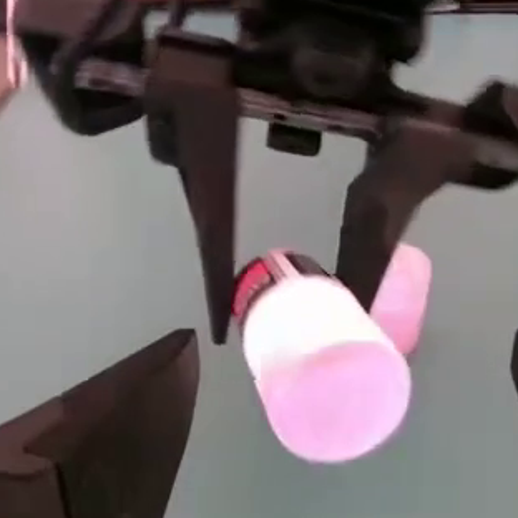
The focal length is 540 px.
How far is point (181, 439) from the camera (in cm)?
9.5
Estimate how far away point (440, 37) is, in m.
0.543
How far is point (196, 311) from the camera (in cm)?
30.9
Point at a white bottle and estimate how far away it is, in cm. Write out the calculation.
Position in the image: (327, 367)
Edge pixels: (261, 396), (366, 314)
Size in the image = √((366 − 261)² + (396 − 314)²) = 133 px
True size ≈ 2.9 cm
Depth = focal length × true size / size in the image = 540 × 2.9 / 133 = 11.8 cm
